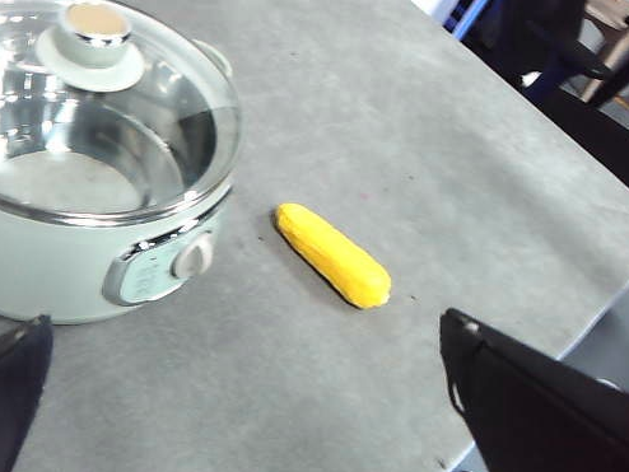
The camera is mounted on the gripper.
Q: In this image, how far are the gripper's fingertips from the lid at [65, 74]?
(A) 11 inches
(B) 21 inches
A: A
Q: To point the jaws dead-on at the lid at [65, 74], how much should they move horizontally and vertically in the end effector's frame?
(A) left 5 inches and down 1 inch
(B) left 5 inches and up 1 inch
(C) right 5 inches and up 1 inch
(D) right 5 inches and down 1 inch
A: B
